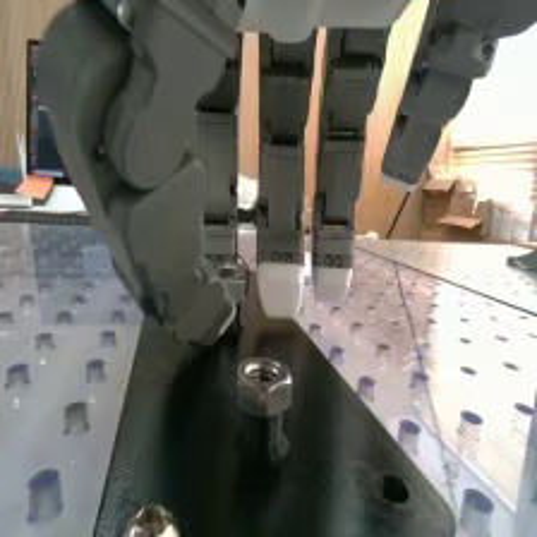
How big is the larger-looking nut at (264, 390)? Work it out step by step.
True size ≈ 1.3 cm
Edges: (264, 358), (264, 415)
Size in pixels = 415 - 358 = 57 px
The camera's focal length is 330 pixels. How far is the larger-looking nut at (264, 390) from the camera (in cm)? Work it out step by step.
Depth = focal length * true size / size in pixels = 330 * 1.3 / 57 = 7.5 cm
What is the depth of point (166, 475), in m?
0.070
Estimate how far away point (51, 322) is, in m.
0.154
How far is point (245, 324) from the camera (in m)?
0.146
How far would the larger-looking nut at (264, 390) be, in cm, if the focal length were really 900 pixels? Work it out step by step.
Depth = focal length * true size / size in pixels = 900 * 1.3 / 57 = 20.5 cm
